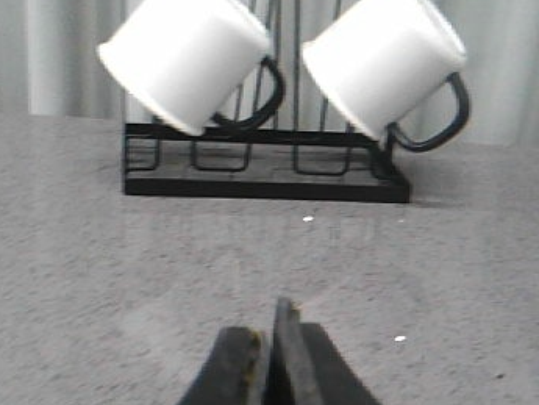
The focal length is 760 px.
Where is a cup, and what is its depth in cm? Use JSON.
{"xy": [191, 41], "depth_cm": 50.3}
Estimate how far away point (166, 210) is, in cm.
55.6
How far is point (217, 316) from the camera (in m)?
0.430
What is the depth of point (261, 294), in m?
0.458
